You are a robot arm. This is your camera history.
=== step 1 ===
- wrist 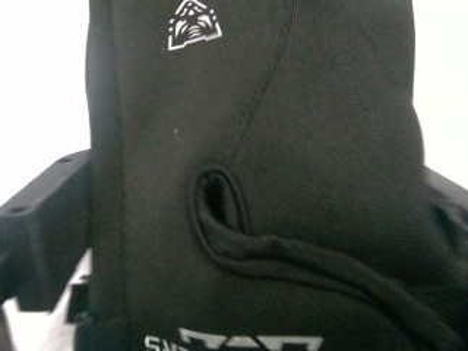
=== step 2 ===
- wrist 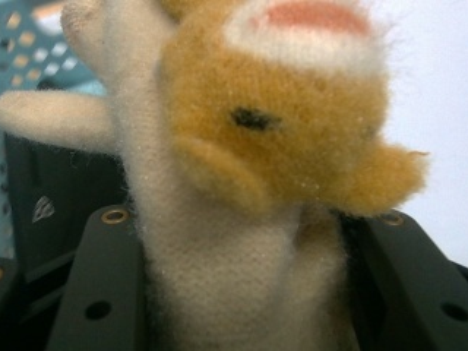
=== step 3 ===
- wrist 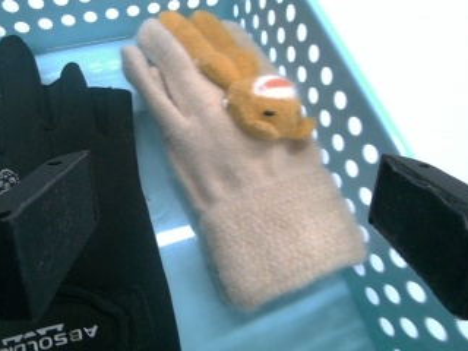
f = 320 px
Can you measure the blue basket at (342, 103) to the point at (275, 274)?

About 8.7 cm, straight-line.

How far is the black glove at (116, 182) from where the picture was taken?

I'd say 16.2 cm.

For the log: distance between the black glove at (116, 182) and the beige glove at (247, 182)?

~6.8 cm

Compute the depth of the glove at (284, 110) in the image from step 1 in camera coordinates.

I'd estimate 7.3 cm.

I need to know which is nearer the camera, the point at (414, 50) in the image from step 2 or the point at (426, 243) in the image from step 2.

The point at (426, 243) in the image from step 2.

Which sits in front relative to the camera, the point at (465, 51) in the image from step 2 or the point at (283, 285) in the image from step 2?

The point at (283, 285) in the image from step 2 is closer to the camera.

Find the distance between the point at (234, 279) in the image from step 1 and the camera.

6.7 cm.

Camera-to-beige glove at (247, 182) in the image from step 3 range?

Around 16.0 cm.

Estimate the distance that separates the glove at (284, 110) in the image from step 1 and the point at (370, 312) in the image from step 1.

Somewhere around 4.6 cm.

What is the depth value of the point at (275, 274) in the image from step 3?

It's about 14.7 cm away.

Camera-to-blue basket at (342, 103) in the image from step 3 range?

That's 15.7 cm.

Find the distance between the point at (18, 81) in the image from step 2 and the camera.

About 22.9 cm from the camera.

